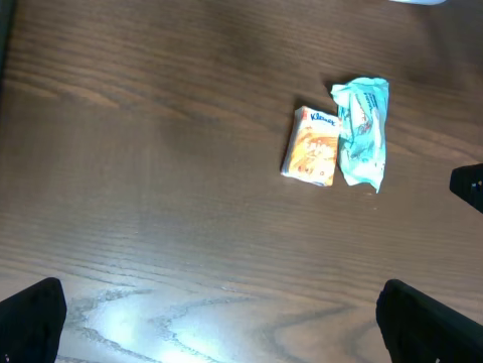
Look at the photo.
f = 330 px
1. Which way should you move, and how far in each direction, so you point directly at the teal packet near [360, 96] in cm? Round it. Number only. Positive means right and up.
[14, 0]
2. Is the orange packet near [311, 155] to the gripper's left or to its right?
right
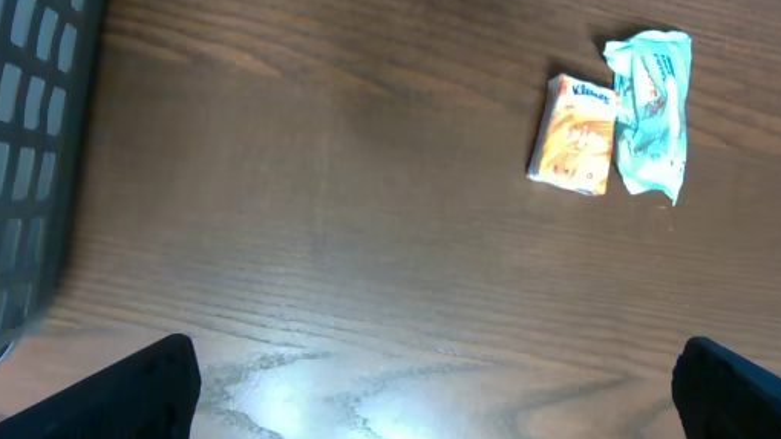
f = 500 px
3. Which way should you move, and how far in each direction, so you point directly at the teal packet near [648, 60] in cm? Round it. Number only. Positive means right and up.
[14, 0]
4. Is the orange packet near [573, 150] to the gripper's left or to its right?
right
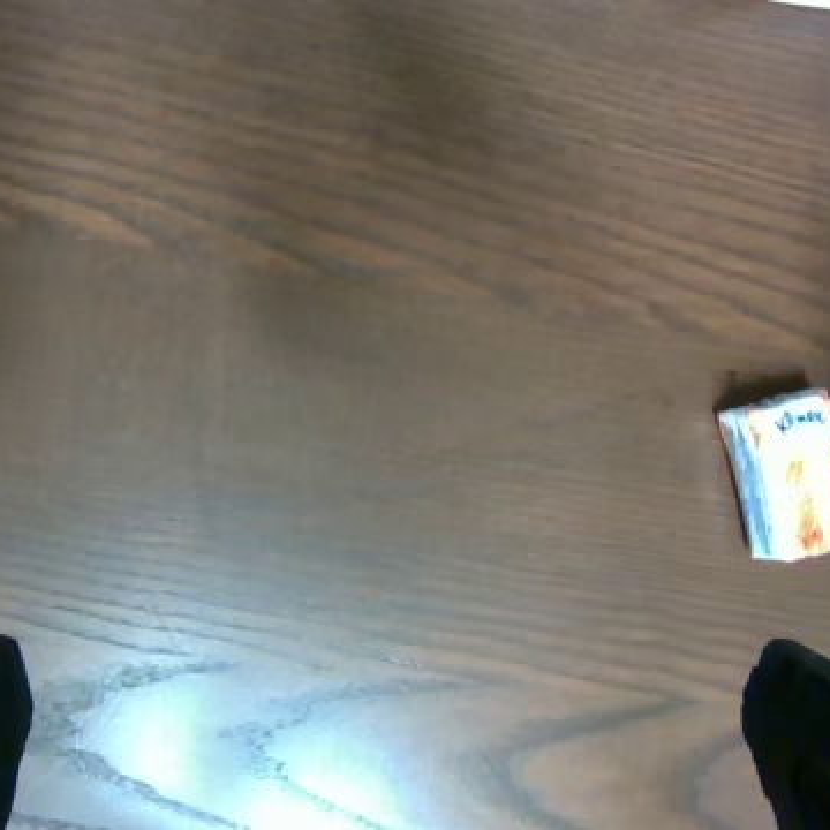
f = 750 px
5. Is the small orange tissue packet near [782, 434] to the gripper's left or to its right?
right
